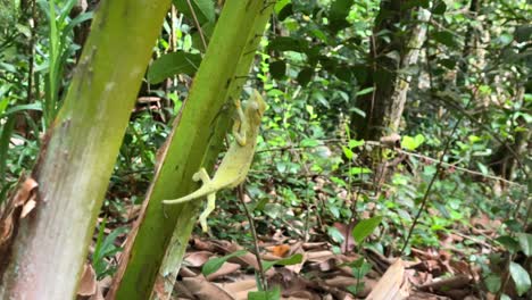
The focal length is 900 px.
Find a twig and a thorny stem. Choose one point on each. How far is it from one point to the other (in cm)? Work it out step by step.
Twig: pixel (398, 150), depth ≈ 227.5 cm
Thorny stem: pixel (434, 177), depth ≈ 204.8 cm
Offset across the image ≈ 7.9 cm
Depth offset = 227.5 − 204.8 = 22.7 cm
Total distance = √(offset across the image² + depth offset²) = √(7.9² + 22.7²) = 24.0 cm
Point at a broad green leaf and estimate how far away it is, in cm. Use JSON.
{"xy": [173, 66], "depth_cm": 156.9}
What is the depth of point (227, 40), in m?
1.375
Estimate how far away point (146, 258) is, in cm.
137.0
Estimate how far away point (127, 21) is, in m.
1.173
